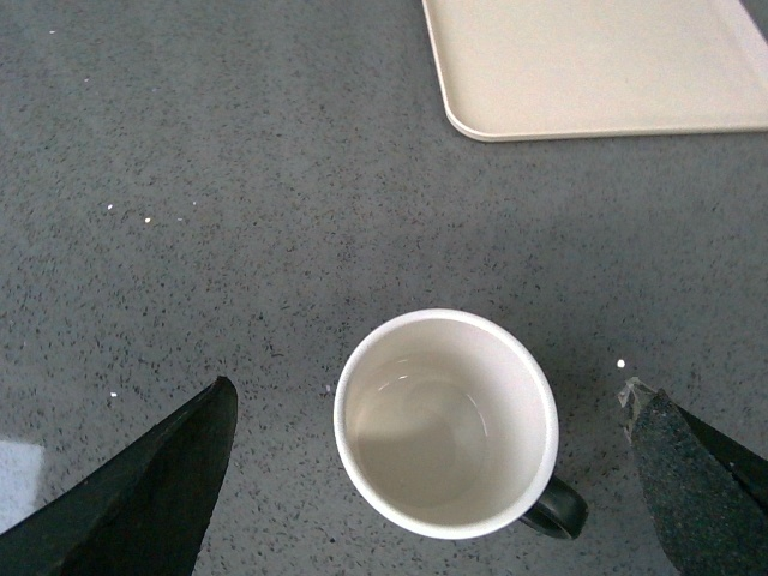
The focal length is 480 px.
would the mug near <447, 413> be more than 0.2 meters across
No.
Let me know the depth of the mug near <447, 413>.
27.4 centimeters.
